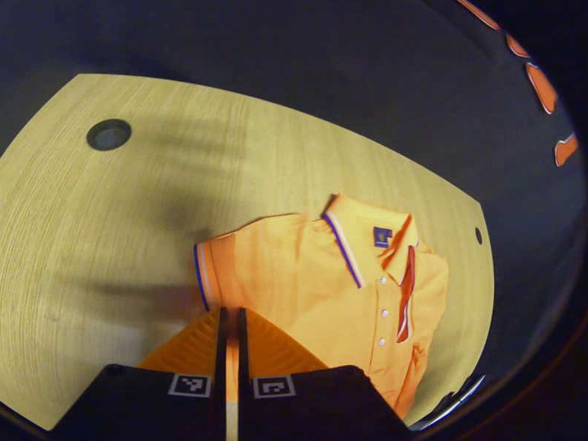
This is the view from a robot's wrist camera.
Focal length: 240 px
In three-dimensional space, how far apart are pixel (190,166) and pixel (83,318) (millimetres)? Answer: Just about 212 mm.
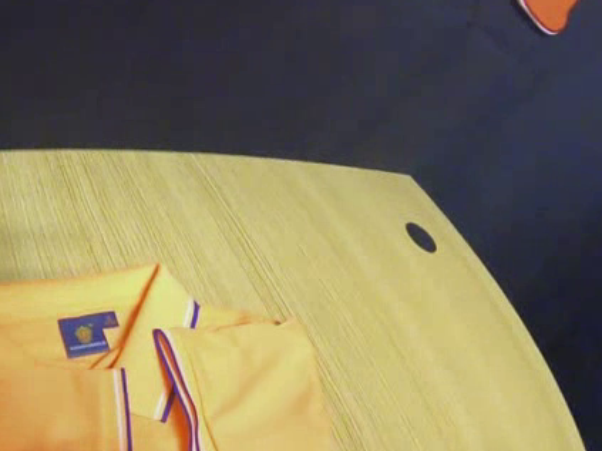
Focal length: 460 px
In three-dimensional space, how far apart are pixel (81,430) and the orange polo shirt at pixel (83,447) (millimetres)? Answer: Just about 12 mm.
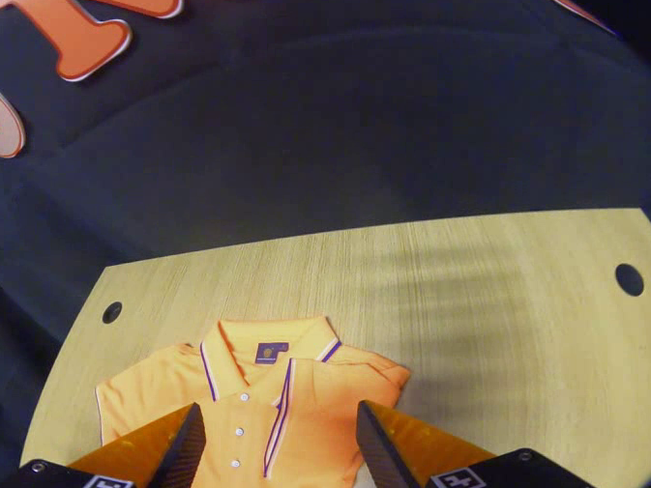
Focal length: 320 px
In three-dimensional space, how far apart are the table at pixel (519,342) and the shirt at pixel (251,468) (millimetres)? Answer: Just about 288 mm.
